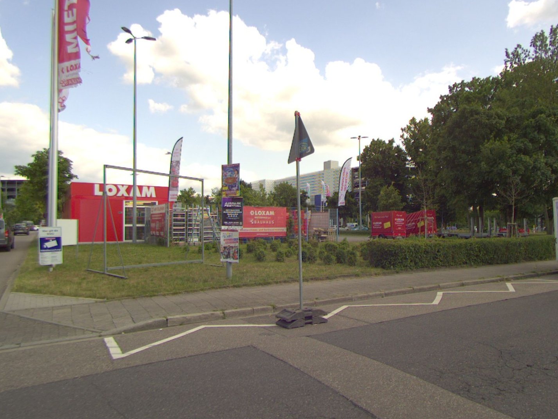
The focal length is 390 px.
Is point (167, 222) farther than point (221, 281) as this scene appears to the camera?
Yes

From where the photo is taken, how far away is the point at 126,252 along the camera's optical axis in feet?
56.3

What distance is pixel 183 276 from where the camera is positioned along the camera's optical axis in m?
9.79

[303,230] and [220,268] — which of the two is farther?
[303,230]

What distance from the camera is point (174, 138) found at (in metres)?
20.2

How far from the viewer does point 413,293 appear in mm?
8784

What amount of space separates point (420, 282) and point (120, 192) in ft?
66.5

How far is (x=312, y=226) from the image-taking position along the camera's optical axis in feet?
85.5

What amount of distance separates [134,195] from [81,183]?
3.03 m

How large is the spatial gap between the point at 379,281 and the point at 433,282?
142cm

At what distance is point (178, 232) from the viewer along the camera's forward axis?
2103cm

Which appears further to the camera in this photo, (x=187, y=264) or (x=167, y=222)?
(x=167, y=222)

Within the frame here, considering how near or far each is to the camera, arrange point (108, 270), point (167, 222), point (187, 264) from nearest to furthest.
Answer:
point (108, 270) < point (187, 264) < point (167, 222)

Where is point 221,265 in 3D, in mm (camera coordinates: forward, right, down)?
(12434, -1856, 1744)

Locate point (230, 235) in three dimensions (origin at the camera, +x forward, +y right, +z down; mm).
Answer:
(10320, -1301, 660)

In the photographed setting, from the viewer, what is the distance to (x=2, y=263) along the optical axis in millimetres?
14654

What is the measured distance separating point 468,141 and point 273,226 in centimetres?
1825

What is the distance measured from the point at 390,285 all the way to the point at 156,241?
51.4 ft

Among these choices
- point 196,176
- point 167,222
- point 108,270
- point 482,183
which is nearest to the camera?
point 108,270

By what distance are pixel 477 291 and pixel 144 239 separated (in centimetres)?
2045

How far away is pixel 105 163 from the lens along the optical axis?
36.9 feet

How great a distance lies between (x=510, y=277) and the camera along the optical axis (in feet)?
36.7

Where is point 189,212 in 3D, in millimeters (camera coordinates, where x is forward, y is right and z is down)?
(21318, -4917, 157)
